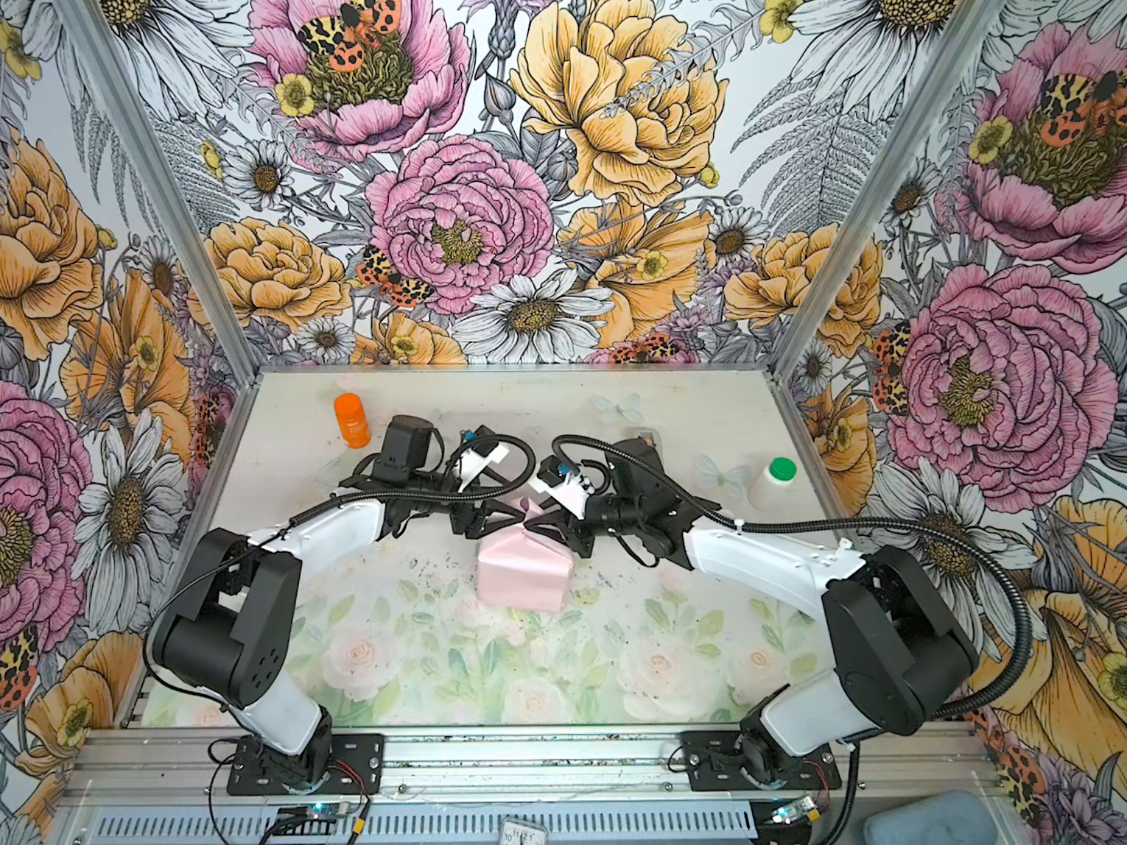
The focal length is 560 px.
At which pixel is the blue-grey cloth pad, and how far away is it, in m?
(958, 815), 0.687 m
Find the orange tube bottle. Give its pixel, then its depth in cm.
(351, 416), 105.1 cm
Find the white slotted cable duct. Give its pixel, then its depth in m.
(575, 822), 0.713 m
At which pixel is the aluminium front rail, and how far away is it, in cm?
(542, 763), 76.5 cm
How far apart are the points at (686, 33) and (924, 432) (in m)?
0.707
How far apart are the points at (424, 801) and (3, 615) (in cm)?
55.2
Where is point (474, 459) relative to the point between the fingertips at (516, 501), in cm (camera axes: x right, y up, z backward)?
-6.1, 6.9, 8.1
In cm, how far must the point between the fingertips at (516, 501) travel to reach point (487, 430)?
13.7
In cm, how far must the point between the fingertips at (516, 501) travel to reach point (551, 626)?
21.3
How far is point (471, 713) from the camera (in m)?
0.797
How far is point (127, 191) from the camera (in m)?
0.882
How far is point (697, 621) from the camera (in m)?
0.882
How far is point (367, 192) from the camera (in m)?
0.981
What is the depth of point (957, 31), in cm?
77.7
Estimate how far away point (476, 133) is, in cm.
91.2
